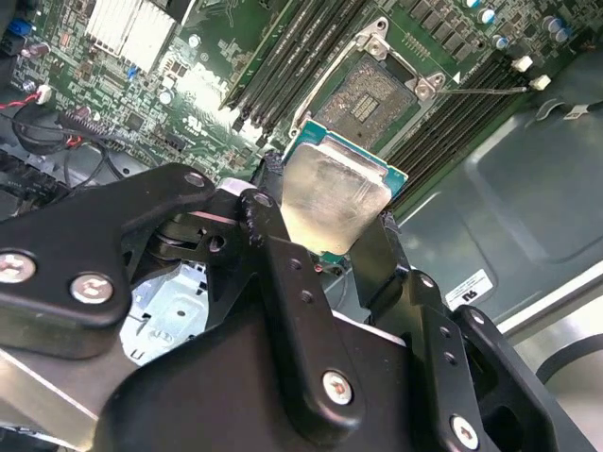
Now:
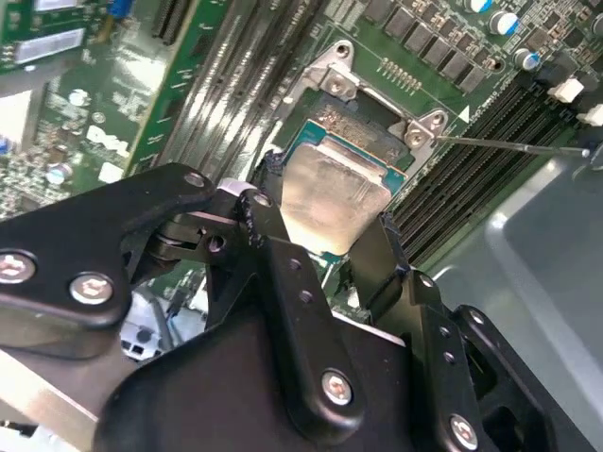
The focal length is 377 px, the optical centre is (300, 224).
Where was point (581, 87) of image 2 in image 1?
[531, 61]
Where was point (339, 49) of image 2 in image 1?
[379, 24]
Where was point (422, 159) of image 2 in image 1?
[425, 108]
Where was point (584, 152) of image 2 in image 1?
[533, 110]
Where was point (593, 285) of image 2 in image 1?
[529, 187]
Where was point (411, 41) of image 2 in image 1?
[426, 22]
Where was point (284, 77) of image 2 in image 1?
[340, 40]
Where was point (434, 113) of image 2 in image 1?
[436, 75]
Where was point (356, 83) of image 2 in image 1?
[388, 48]
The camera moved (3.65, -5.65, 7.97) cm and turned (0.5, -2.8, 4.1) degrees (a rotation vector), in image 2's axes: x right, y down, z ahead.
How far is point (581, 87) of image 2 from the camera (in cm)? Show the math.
In image 1: (531, 61)
Lens distortion: small
Without the rotation = (531, 61) rotated by (-0.5, 2.8, -4.1) degrees = (543, 43)
Disparity in y = 43 − 87 = -44 px
Pixels from centre = 43 − 224 = -181 px
Depth = (focal length × move down − pixels from centre × move ahead) / disparity = (377 × (-5.65) − (-181) × 7.97) / (-44) = (-2130.05 − (-1442.57)) / (-44) = -687.48 / (-44) = 15.6 cm
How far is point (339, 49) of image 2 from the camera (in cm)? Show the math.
In image 1: (379, 24)
Lens distortion: small
Without the rotation = (379, 24) rotated by (-0.5, 2.8, -4.1) degrees = (383, 20)
Disparity in x = 383 − 339 = 44 px
Pixels from centre = 383 − 300 = 83 px
Depth = (focal length × move right − pixels from centre × move ahead) / disparity = (377 × 3.65 − 83 × 7.97) / 44 = (1376.05 − 661.51) / 44 = 714.54 / 44 = 16.2 cm
